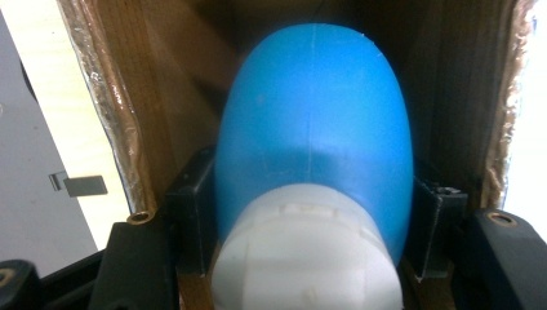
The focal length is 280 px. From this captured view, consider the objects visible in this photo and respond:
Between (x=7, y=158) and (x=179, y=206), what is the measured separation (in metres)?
1.153

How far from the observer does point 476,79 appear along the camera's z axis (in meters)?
0.077

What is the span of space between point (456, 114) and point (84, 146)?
1.018ft

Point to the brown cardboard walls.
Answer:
(160, 83)

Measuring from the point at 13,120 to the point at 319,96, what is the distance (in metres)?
1.113

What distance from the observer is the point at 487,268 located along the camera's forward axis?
5.9 centimetres

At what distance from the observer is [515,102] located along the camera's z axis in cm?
6.7

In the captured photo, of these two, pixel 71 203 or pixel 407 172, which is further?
pixel 71 203

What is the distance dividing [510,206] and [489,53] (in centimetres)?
23.3

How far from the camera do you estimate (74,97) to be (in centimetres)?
26.1

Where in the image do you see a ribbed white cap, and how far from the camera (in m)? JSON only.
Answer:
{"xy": [307, 252], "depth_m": 0.054}

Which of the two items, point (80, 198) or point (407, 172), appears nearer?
point (407, 172)

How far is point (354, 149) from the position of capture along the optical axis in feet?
0.229

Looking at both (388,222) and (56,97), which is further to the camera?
(56,97)

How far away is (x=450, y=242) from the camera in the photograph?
0.244ft

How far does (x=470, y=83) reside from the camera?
8.0cm

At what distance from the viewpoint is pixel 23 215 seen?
3.104ft

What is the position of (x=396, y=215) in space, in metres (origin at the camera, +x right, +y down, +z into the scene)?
(0.033, 0.016, 0.076)

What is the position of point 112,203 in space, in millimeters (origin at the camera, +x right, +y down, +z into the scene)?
(-171, 51, 295)
